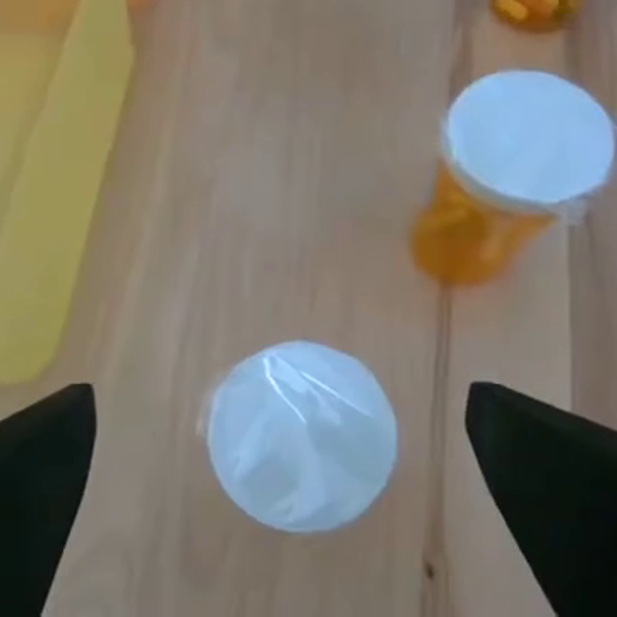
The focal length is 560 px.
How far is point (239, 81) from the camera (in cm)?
24.5
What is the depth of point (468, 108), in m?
0.156
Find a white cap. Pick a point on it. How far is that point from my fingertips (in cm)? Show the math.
Where the fingertips would meet: pixel (285, 410), depth ≈ 11.0 cm
White cap: pixel (528, 129), depth ≈ 15.2 cm
Ahead = object depth − fingertip depth = 15.2 − 11.0 = 4.2 cm
Right of the fingertips ≈ 7.1 cm
Down from the fingertips ≈ -7.0 cm
Distance = √(ahead² + right² + down²) = √(4.2² + 7.1² + (-7.0)²) = 10.8 cm
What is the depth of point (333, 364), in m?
0.135
